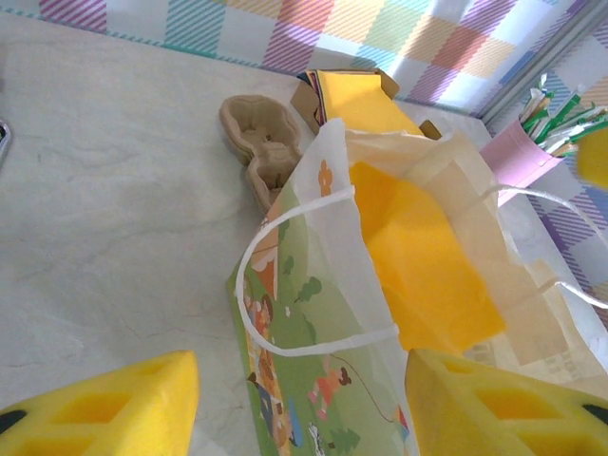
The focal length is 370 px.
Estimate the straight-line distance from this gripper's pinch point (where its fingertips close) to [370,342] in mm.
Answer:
87

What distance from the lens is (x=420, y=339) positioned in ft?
0.803

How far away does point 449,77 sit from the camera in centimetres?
83.2

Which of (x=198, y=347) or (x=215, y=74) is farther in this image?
(x=215, y=74)

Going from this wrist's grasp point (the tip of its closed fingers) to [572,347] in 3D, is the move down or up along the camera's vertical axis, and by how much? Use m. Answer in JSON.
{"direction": "down", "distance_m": 0.035}

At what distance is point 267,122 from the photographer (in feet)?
1.826

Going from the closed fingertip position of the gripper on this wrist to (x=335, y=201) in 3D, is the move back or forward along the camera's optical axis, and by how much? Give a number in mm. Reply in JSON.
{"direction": "forward", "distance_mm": 108}

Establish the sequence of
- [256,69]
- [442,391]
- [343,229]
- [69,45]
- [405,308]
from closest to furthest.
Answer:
[442,391], [343,229], [405,308], [69,45], [256,69]

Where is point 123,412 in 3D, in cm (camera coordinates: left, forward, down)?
(3.0, 6.3, 3.1)

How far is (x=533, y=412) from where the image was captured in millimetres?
66

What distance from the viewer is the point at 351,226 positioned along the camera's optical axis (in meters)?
0.193

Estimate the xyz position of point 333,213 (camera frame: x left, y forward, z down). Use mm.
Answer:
(-20, 213, -9)

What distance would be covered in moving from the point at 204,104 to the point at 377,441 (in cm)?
51.8

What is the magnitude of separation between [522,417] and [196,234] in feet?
1.365

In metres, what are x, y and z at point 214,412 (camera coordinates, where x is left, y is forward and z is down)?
(0.081, 0.355, 0.176)

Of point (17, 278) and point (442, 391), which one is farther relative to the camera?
point (17, 278)

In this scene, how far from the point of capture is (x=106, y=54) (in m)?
0.551

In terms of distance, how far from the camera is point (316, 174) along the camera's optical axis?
0.786 ft

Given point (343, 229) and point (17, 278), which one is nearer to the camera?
point (343, 229)

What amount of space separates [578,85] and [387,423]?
2.922 feet

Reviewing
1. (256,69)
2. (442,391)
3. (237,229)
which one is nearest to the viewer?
(442,391)

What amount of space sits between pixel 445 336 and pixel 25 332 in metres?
0.354

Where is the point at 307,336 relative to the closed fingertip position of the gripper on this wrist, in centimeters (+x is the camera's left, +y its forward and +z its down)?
(-0.5, 17.1, 4.1)

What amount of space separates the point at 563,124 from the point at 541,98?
5.2 cm

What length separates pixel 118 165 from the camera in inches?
18.02

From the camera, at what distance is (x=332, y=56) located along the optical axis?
2.371 feet

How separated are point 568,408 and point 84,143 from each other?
0.519 meters
